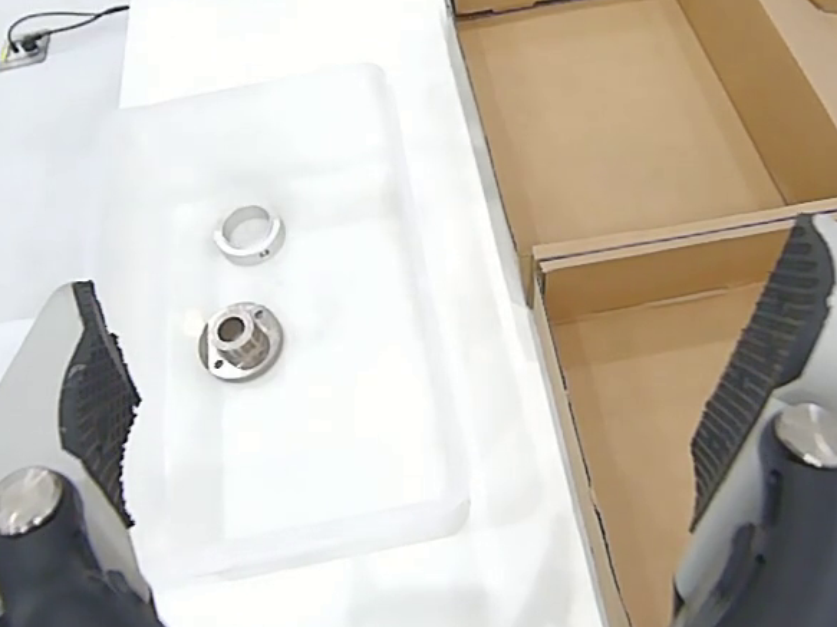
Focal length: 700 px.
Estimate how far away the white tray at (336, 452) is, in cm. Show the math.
Physical size ~ 31.5 cm
Opposite edges: (219, 93), (312, 561)
Size in pixels = sqrt((312 - 219)**2 + (561 - 93)**2) = 477 px
Distance from the camera = focal length * physical size / size in pixels = 700 * 31.5 / 477 = 46.2 cm
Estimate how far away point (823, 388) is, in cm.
7.8
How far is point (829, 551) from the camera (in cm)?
6.7
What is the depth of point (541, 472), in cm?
41.3
